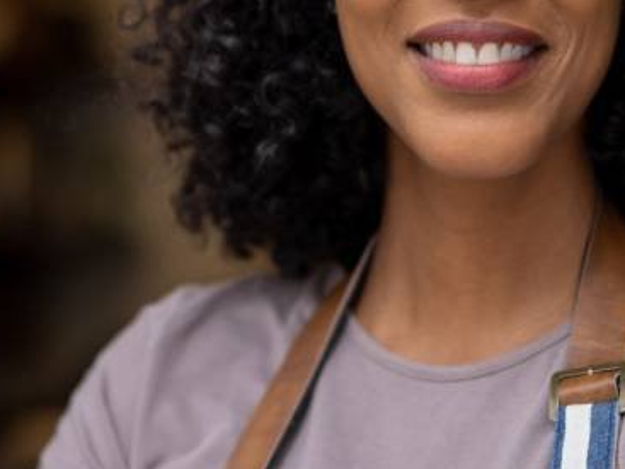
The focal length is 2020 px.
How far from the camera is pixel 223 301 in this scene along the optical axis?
5.28 feet

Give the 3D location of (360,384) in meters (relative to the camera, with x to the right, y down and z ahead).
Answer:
(0.03, 0.11, 1.49)

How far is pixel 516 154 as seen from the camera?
136 centimetres

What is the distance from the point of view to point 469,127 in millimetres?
1363

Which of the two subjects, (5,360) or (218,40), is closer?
(218,40)

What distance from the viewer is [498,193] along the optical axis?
4.82 ft

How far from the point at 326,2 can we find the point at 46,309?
4311mm

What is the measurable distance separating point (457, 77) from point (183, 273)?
4.37 meters

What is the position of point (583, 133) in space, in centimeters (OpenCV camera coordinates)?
(20, -7, 151)

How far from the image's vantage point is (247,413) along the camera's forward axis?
1.53 meters

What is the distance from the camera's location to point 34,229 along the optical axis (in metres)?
5.81

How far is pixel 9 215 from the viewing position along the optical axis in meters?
5.80

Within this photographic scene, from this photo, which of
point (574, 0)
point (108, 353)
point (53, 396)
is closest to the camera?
point (574, 0)

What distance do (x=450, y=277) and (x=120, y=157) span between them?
4.44 m

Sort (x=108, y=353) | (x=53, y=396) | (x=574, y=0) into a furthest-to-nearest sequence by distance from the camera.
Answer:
1. (x=53, y=396)
2. (x=108, y=353)
3. (x=574, y=0)

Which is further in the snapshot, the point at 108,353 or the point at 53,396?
the point at 53,396

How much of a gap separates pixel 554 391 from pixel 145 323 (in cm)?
38

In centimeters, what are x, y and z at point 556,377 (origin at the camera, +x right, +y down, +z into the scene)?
(16, 9, 134)

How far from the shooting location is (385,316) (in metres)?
1.54

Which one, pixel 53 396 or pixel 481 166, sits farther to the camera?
pixel 53 396

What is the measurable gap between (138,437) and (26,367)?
435 cm

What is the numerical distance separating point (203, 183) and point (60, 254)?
4189 millimetres

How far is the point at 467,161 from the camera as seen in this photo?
136 centimetres
